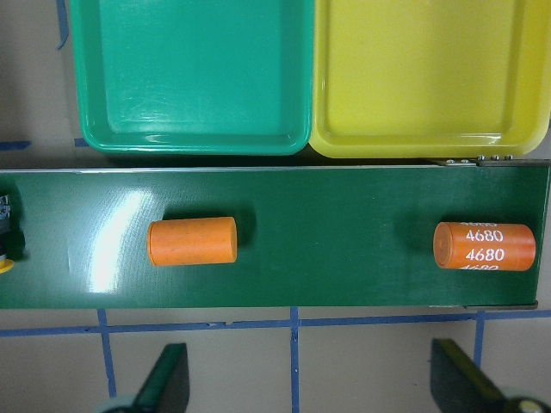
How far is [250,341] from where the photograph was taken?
1.695ft

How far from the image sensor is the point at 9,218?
1.353 feet

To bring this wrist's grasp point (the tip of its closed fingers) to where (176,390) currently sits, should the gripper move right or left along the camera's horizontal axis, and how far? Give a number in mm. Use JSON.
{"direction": "left", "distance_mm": 44}

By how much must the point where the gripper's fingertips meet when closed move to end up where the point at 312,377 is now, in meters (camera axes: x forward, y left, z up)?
(0.368, -0.034, -0.168)

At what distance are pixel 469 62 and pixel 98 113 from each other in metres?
0.417

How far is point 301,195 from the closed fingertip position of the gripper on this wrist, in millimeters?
258

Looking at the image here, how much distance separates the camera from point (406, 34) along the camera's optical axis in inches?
17.23

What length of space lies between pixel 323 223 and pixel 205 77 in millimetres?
208

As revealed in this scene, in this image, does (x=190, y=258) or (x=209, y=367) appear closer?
(x=190, y=258)

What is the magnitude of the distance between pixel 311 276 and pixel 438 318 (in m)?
0.201

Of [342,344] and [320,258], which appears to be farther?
[342,344]

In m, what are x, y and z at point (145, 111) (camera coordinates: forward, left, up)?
(0.453, 0.149, 0.108)

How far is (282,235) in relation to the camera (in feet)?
1.372

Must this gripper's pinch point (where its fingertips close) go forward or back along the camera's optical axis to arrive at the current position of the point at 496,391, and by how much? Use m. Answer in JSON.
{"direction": "back", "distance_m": 0.049}

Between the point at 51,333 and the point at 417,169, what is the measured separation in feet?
1.608

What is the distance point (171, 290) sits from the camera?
1.419 ft

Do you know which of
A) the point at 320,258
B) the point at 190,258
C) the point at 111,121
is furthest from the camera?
the point at 111,121

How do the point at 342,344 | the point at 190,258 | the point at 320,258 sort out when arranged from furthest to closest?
the point at 342,344, the point at 320,258, the point at 190,258

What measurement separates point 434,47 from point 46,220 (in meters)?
0.456

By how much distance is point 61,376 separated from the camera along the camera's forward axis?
52.9cm

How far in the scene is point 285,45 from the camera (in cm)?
43.7

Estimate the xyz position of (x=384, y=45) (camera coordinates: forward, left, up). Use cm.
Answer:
(44.0, -11.8, 17.8)

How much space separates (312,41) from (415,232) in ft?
0.740

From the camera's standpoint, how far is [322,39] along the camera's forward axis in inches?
16.84

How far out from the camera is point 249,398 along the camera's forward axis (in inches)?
21.07

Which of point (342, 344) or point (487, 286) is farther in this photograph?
point (342, 344)

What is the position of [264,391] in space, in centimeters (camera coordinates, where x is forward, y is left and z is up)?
(53.3, 1.7, -24.7)
